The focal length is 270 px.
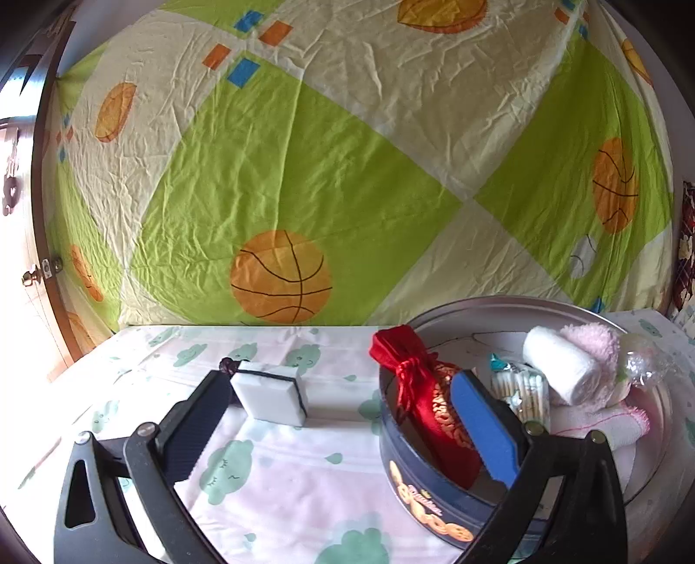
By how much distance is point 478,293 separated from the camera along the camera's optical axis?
13.62 inches

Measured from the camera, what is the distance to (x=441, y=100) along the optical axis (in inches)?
8.99

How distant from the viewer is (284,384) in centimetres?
20.5

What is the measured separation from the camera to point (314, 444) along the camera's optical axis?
20.2 cm

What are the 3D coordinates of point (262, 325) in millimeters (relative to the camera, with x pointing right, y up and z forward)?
(-124, -46, 414)

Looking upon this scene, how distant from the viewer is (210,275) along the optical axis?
0.36 meters

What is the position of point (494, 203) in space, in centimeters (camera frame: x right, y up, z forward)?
(19.7, 11.9, 28.3)

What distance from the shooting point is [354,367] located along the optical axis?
30.3 centimetres

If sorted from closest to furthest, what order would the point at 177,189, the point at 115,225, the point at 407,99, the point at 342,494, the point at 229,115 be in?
the point at 342,494 → the point at 407,99 → the point at 229,115 → the point at 177,189 → the point at 115,225

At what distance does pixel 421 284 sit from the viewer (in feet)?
1.15

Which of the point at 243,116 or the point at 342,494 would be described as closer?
the point at 342,494

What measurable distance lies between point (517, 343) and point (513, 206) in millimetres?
178

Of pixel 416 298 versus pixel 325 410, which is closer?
pixel 325 410

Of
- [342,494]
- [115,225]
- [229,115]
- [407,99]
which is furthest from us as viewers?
[115,225]

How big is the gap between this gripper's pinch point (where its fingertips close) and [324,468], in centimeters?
11.2

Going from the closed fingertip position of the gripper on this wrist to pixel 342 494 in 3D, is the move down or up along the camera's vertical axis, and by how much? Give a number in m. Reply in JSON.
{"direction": "down", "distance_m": 0.108}

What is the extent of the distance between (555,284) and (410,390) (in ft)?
1.09

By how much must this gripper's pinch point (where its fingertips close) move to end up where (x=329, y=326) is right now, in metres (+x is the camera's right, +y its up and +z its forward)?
(-0.016, -0.010, 0.267)

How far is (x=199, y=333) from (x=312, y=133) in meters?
0.37

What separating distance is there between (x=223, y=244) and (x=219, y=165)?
108mm

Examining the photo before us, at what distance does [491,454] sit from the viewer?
0.218 feet

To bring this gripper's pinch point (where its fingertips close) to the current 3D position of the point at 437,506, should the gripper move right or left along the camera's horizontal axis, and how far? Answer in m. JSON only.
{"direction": "right", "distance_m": 0.051}

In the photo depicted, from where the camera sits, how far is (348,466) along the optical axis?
0.18 m

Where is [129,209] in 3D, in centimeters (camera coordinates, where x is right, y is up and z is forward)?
(-36.0, 15.0, 33.2)

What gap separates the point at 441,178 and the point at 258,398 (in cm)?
30.1

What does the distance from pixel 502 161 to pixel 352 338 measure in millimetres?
307

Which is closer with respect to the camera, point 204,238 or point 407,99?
point 407,99
